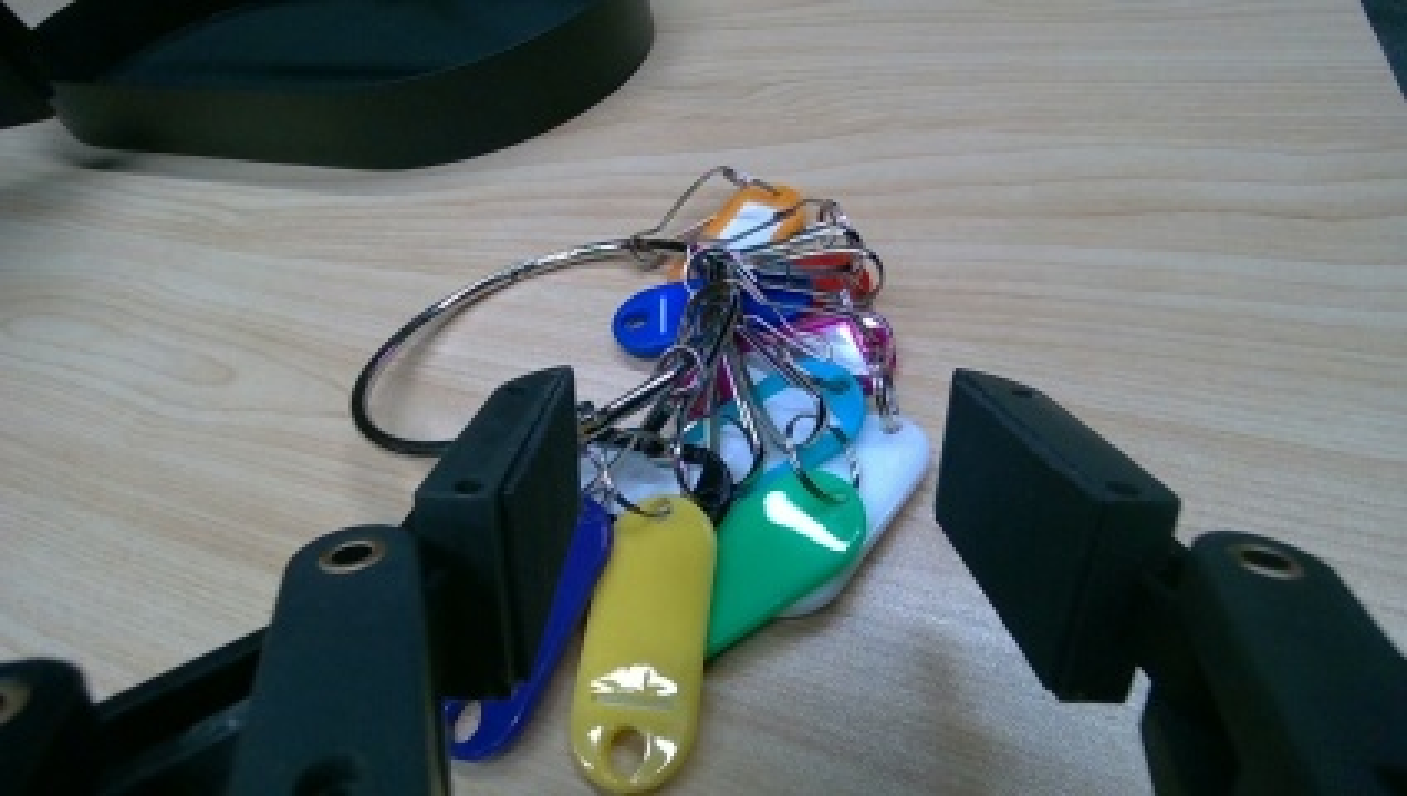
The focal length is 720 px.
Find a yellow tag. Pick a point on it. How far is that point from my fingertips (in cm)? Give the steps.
Where the fingertips would meet: at (759, 439), depth ~ 11.2 cm
Yellow tag: at (638, 694), depth ~ 11.1 cm
Forward = object depth - fingertip depth = 11.1 - 11.2 = -0.1 cm
Right of the fingertips ~ -1.9 cm
Down from the fingertips ~ 3.9 cm
Distance = sqrt(forward**2 + right**2 + down**2) = sqrt((-0.1)**2 + (-1.9)**2 + 3.9**2) = 4.3 cm
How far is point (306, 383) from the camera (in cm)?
18.3
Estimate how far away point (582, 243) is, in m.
0.203
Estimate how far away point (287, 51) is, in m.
0.338
